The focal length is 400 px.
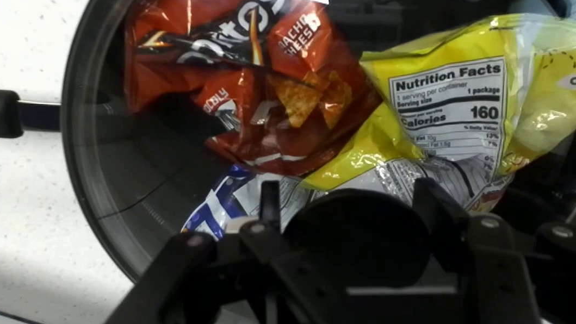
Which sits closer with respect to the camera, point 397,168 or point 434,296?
point 434,296

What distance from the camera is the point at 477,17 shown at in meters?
0.225

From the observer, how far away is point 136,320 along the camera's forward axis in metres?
0.085

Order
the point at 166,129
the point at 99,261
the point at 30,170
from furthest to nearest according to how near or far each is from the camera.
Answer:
the point at 99,261 → the point at 30,170 → the point at 166,129

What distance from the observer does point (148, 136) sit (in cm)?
26.3

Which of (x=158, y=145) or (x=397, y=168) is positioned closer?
(x=397, y=168)

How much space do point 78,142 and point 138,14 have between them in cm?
7.7

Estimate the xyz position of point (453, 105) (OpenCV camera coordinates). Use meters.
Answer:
(0.077, -0.026, 0.187)

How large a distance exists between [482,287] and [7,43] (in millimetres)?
304

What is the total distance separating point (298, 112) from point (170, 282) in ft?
0.466

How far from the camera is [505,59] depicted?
17.5 cm

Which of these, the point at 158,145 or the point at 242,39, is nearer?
the point at 242,39

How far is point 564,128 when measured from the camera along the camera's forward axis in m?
0.198

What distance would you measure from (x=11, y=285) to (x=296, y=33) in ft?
1.172

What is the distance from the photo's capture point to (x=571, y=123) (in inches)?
7.75

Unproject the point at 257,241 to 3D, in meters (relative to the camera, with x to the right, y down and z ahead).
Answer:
(-0.009, 0.023, 0.115)

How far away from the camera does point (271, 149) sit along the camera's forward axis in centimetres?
23.4

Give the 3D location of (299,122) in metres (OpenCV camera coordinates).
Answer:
(0.007, -0.022, 0.225)

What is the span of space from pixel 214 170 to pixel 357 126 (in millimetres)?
111

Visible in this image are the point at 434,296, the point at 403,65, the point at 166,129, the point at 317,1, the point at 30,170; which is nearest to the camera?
the point at 434,296

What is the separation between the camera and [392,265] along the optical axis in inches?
6.10

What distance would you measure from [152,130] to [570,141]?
9.69 inches

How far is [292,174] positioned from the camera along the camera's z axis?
0.240m
